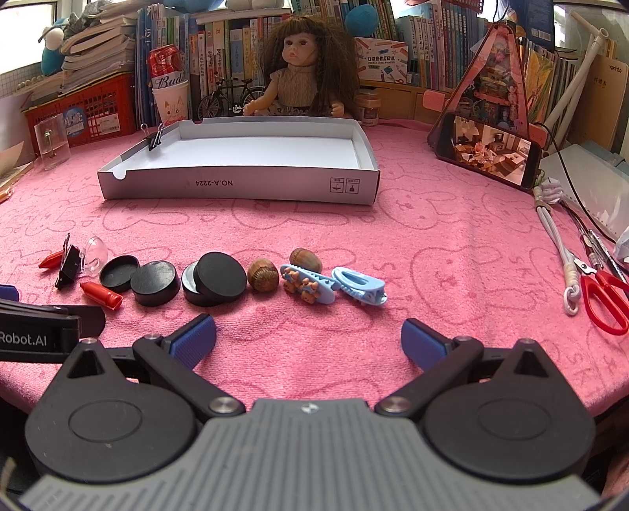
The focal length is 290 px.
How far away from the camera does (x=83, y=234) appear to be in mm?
221

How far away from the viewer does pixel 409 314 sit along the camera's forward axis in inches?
6.65

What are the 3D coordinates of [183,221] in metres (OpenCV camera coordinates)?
(-0.111, -0.025, 0.238)

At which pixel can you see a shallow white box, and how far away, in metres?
(244, 187), 0.262 metres

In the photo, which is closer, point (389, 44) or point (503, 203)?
point (503, 203)

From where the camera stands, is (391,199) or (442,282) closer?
(442,282)

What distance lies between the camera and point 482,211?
28.2cm

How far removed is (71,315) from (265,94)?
50.1 centimetres

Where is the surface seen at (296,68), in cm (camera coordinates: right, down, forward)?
(-2.7, -32.8, 45.4)

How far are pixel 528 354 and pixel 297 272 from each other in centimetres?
13.1

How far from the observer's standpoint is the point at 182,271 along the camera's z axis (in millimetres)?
190

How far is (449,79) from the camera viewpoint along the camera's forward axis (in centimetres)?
54.3

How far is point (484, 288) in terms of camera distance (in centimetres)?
18.5

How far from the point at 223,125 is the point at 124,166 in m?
0.190

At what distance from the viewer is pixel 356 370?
0.457ft

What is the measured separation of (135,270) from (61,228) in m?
0.153

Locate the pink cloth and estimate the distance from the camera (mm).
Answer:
[433,244], 228 mm

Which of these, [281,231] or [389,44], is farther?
[389,44]

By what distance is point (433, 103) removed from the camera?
43.1 centimetres
